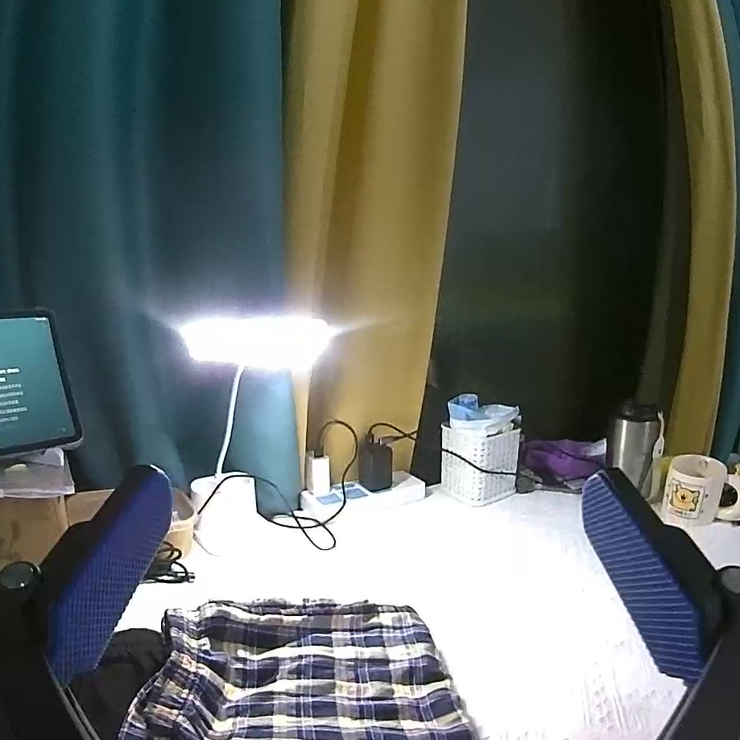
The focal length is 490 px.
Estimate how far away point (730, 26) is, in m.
0.805
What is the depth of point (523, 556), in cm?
57.2
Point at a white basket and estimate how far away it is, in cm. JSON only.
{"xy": [473, 487], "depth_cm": 71.5}
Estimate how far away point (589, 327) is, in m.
0.967
